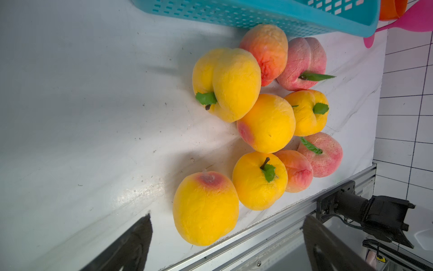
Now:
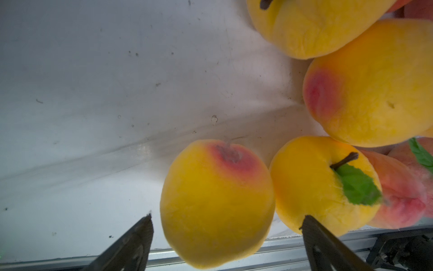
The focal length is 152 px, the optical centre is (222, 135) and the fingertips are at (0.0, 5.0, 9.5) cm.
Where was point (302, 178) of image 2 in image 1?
[248, 178]
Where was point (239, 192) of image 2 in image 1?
[216, 195]
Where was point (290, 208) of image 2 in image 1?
[245, 196]
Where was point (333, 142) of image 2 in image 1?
[259, 154]
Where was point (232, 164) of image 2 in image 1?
[210, 183]
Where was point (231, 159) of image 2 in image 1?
[209, 180]
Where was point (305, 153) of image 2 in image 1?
[247, 164]
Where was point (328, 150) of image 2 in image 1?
[257, 159]
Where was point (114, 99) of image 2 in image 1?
[128, 168]
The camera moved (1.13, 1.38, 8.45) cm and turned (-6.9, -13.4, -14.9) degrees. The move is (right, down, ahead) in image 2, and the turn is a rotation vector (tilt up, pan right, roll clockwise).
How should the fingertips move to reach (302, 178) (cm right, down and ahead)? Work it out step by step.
In image 1: (248, 178)
Lens distortion: small
With the camera's turn undone = (248, 178) rotated by (6.9, 13.4, 14.9) degrees = (275, 171)
Parallax in x = 275 − 302 = -27 px
Pixels from centre = 275 − 222 = 53 px
Depth = (focal length × move right − pixels from centre × move ahead) ÷ parallax = (152 × 1.13 − 53 × 8.45) ÷ (-27) = (171.76 − 447.85) ÷ (-27) = -276.09 ÷ (-27) = 10.2 cm
Right of the camera ≈ 5.4 cm
Down from the camera ≈ 2.6 cm
Offset = (right, down, depth) − fingertips = (5.4, 2.6, 10.2) − (0.0, 5.0, 9.5) = (5.4, -2.4, 0.7) cm
Between the fingers? no
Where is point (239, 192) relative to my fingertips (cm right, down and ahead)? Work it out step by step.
In image 1: (216, 195)
Lens distortion: small, but non-square pixels can throw off triangulation
Estimated depth ≈ 8.0 cm
Right of the camera ≈ 0.9 cm
Down from the camera ≈ 2.8 cm
Offset = (right, down, depth) − fingertips = (0.9, 2.8, 8.0) − (0.0, 5.0, 9.5) = (0.9, -2.2, -1.5) cm
Between the fingers? no
